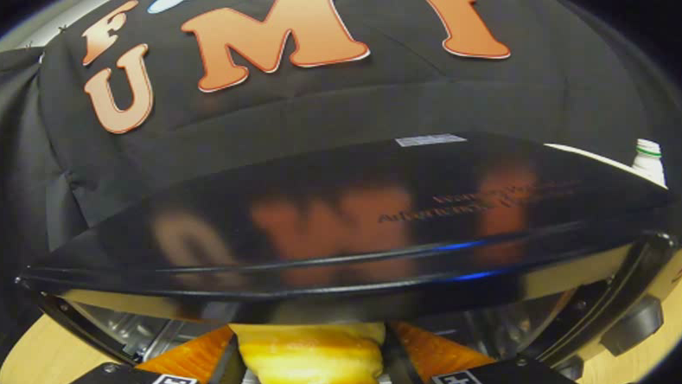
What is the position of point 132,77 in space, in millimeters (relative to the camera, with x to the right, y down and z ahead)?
(-527, -374, 535)

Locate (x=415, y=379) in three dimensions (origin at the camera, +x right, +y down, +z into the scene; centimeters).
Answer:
(2.9, 7.4, 7.6)

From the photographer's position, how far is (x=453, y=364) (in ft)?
0.27

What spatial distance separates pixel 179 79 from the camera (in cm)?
55.0

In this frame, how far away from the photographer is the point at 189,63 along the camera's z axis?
1.753 feet

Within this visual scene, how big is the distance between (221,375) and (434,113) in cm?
63.1

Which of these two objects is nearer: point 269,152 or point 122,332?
point 122,332

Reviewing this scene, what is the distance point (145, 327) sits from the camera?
0.17 metres

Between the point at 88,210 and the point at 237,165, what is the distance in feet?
1.96

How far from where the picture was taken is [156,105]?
0.57 metres

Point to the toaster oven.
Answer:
[351, 223]

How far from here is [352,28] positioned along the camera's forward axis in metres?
0.51

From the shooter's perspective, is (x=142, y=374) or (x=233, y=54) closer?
(x=142, y=374)

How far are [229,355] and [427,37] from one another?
67.1cm

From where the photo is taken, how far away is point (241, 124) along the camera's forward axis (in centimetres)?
60.4

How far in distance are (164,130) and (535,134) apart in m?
0.93

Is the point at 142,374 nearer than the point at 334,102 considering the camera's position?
Yes

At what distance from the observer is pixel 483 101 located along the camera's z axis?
1.842ft
